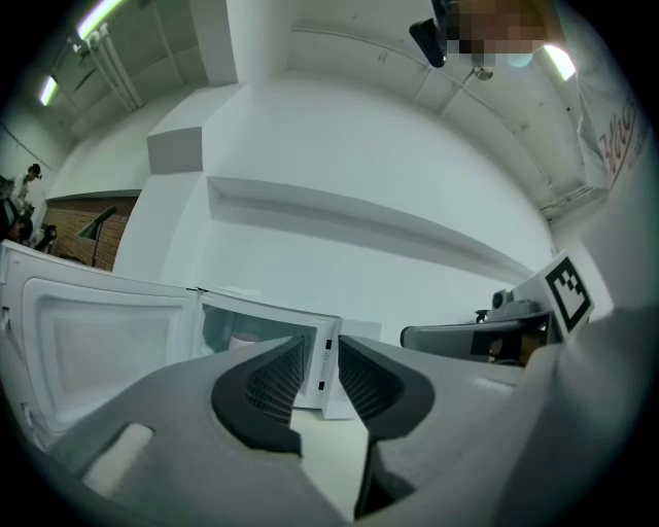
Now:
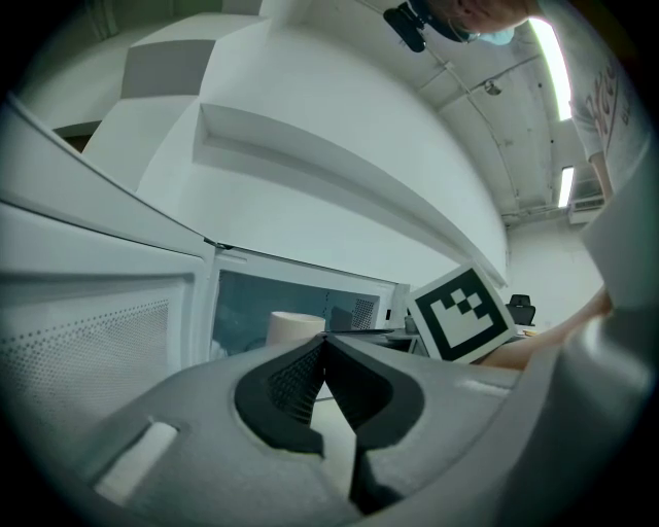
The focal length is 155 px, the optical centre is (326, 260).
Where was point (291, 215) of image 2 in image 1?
[288, 255]
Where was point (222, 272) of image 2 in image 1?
[205, 306]
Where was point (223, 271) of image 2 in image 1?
[206, 305]
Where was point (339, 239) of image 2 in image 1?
[332, 271]
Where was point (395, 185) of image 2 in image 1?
[384, 211]
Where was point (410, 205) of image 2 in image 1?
[410, 226]
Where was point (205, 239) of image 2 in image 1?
[187, 288]
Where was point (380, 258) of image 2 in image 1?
[380, 286]
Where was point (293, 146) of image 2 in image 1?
[284, 196]
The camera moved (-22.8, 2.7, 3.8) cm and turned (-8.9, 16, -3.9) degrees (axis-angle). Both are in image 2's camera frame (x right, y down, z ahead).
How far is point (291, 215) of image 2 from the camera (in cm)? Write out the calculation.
In image 1: (288, 255)
Lens distortion: small
Without the rotation = (288, 255) rotated by (8.9, -16, 3.9) degrees = (237, 224)
Shift in x = 237 − 291 = -54 px
Pixels from centre = 237 − 326 = -89 px
Depth = (focal length × move right − pixels from centre × move ahead) / shift = (155 × (-22.8) − (-89) × 3.8) / (-54) = (-3534 − (-338.2)) / (-54) = -3195.8 / (-54) = 59.2 cm
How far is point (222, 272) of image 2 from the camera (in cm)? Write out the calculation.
In image 1: (205, 306)
Lens distortion: too large to triangulate
Estimated depth ≈ 18.9 cm
